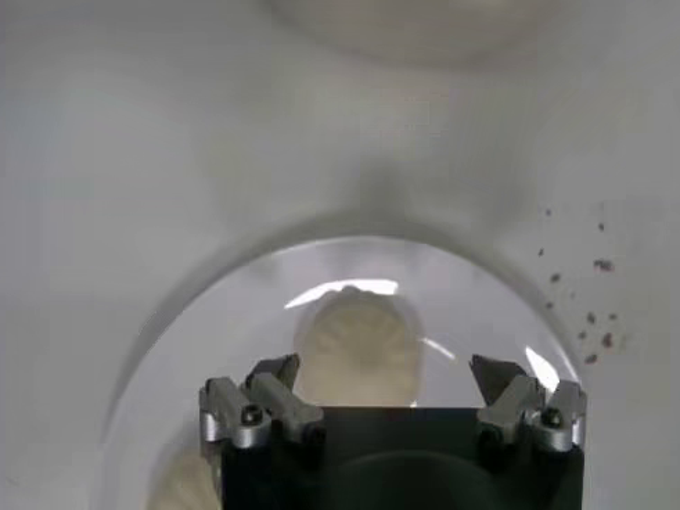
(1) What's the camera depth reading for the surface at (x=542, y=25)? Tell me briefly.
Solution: The surface at (x=542, y=25) has a depth from the camera of 352 mm.
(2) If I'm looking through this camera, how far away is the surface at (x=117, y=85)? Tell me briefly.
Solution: The surface at (x=117, y=85) appears at a camera distance of 326 mm.
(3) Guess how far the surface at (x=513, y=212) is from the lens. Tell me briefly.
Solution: The camera sees the surface at (x=513, y=212) at a depth of 330 mm.
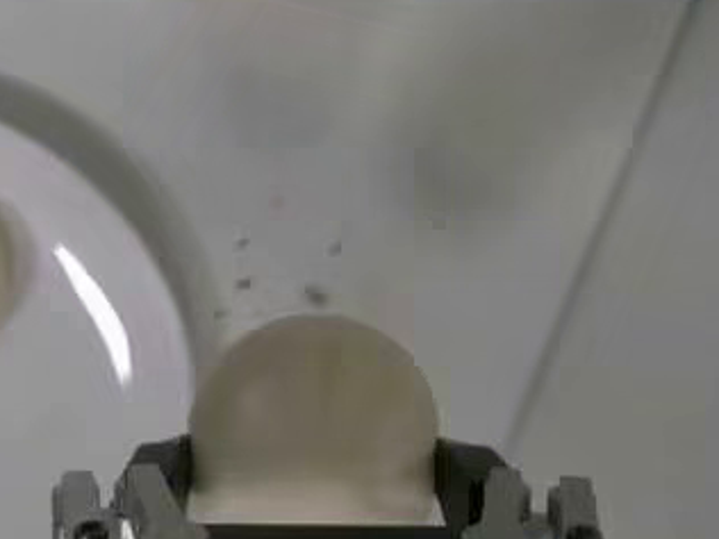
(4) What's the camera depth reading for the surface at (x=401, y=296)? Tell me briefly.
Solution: The surface at (x=401, y=296) has a depth from the camera of 472 mm.
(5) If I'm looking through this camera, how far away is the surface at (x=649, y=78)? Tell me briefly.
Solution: The surface at (x=649, y=78) appears at a camera distance of 513 mm.
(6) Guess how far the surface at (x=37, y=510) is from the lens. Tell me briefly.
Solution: The camera sees the surface at (x=37, y=510) at a depth of 405 mm.
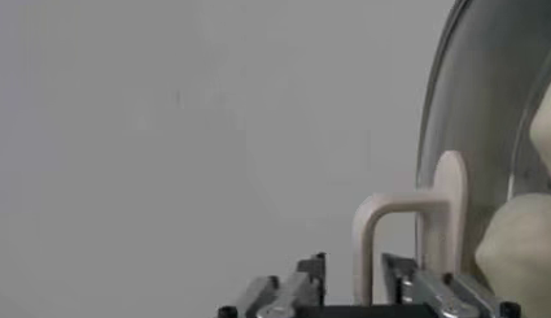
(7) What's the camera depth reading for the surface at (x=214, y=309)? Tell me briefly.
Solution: The surface at (x=214, y=309) has a depth from the camera of 515 mm.
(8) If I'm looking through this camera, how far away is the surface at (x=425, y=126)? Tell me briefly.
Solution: The surface at (x=425, y=126) appears at a camera distance of 298 mm.
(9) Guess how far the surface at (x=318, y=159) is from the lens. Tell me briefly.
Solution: The camera sees the surface at (x=318, y=159) at a depth of 489 mm.
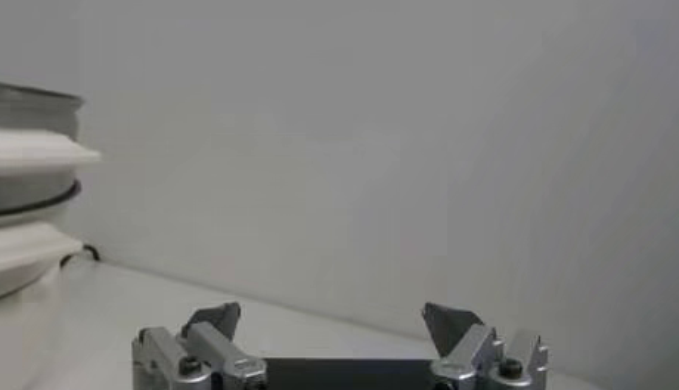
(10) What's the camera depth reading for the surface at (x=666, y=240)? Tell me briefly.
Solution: The surface at (x=666, y=240) has a depth from the camera of 503 mm.
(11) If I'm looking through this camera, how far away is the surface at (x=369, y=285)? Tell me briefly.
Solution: The surface at (x=369, y=285) appears at a camera distance of 568 mm.
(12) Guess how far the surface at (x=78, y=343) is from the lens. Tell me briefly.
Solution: The camera sees the surface at (x=78, y=343) at a depth of 429 mm.
